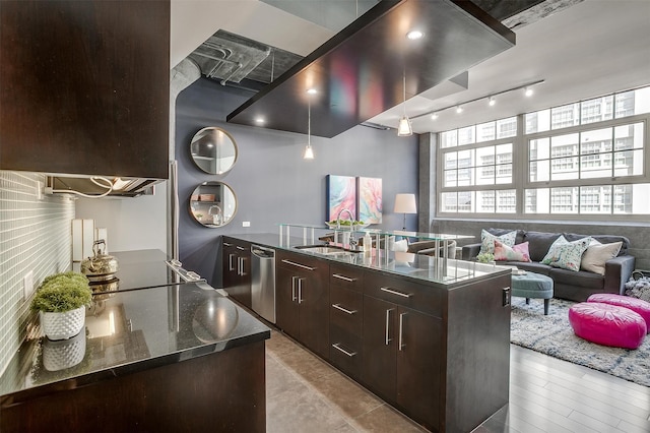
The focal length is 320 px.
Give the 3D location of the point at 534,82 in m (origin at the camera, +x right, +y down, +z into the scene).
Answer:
(3.00, -1.91, 4.62)

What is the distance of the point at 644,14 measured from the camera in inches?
120

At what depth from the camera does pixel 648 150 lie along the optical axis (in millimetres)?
4902

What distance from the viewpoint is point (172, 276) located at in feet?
7.09

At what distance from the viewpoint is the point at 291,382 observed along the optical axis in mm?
2529

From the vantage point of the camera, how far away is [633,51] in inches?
149

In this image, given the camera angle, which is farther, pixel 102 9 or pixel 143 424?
pixel 143 424

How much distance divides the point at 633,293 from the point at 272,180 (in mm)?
5276

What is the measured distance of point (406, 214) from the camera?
771cm

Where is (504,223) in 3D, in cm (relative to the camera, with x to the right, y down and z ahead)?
(354, 13, 638)

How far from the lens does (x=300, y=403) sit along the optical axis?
2270 millimetres

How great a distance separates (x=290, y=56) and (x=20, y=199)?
12.4 ft

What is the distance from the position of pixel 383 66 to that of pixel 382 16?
866 mm

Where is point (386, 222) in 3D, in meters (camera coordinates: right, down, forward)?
(1.38, 0.13, 7.25)

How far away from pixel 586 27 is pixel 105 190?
4.57m

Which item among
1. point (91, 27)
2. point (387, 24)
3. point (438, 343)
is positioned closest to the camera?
point (91, 27)

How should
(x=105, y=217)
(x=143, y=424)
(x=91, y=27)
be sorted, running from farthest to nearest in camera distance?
1. (x=105, y=217)
2. (x=143, y=424)
3. (x=91, y=27)

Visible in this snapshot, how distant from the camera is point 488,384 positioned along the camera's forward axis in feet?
6.81

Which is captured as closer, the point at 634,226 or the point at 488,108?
the point at 634,226

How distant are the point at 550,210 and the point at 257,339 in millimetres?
6583

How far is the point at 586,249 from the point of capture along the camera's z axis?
15.6 feet

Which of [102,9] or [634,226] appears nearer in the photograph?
[102,9]

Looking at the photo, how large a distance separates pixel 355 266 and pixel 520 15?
103 inches
